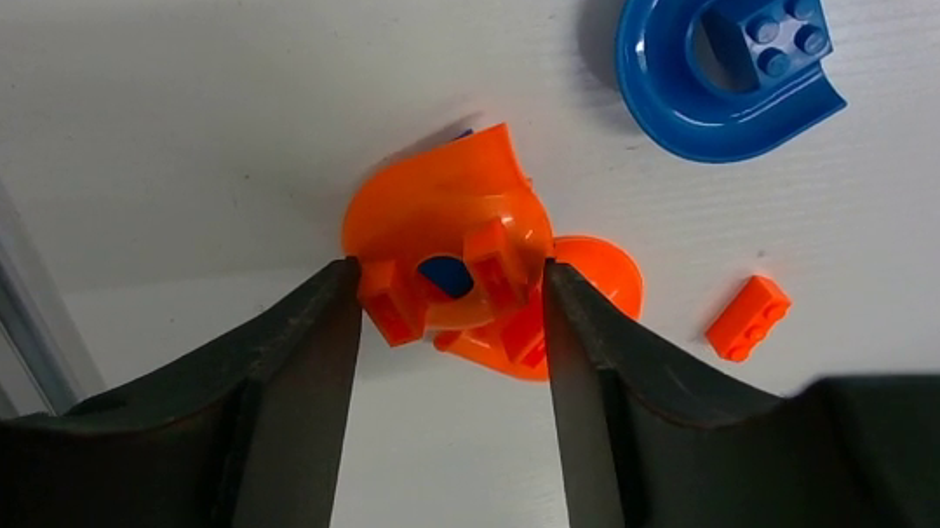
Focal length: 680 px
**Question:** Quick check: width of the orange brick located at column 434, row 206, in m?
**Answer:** Approximately 0.040 meters.

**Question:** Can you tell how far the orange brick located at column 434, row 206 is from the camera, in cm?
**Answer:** Its depth is about 13.9 centimeters.

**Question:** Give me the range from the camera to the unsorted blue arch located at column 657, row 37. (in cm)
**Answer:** I'd estimate 13.0 centimeters.

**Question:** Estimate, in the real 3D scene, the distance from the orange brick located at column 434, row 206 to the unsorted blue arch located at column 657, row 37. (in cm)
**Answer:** Around 5.5 centimeters, point to point.

